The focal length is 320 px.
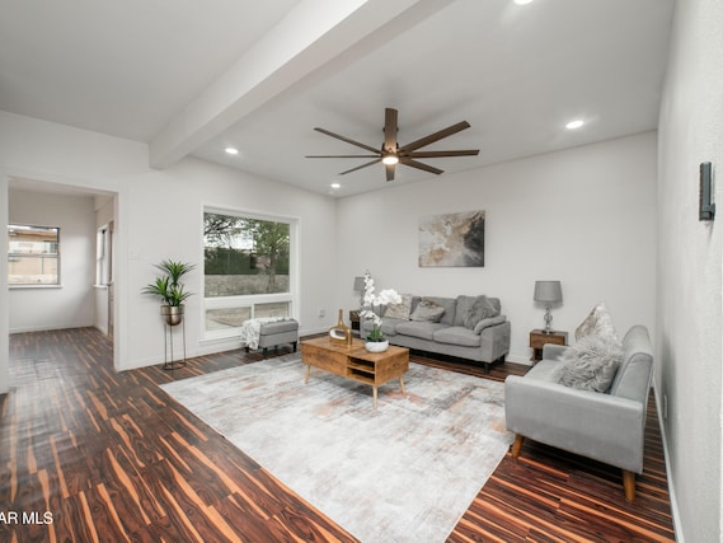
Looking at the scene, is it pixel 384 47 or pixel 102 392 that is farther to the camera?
pixel 102 392

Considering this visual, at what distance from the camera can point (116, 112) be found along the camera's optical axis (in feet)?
11.7

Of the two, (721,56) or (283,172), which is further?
(283,172)

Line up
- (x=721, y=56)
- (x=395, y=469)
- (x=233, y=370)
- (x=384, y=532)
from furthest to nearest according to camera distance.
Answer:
(x=233, y=370)
(x=395, y=469)
(x=384, y=532)
(x=721, y=56)

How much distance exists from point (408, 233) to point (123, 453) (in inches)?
191

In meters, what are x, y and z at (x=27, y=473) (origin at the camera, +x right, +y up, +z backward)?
(-2.15, -1.30, -2.16)

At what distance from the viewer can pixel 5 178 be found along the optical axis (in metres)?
3.50

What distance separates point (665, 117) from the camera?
8.48 feet

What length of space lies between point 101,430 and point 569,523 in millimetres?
3378

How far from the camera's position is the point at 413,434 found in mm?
2579

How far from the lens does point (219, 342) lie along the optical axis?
524 cm

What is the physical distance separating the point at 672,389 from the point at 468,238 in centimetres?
351

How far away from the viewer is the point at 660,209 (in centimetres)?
309

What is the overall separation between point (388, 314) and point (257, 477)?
3.79 metres

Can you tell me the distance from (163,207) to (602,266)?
593 cm

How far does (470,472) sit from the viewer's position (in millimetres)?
2105

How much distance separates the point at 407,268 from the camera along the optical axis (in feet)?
19.6

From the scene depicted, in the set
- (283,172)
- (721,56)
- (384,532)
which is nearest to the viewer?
(721,56)

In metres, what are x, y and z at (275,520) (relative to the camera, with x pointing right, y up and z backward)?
(-0.46, -1.32, -1.74)

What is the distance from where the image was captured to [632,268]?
380 cm

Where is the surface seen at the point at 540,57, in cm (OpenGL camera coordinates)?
(138, 164, -245)

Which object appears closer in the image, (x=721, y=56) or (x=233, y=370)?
(x=721, y=56)

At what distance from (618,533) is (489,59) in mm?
3106
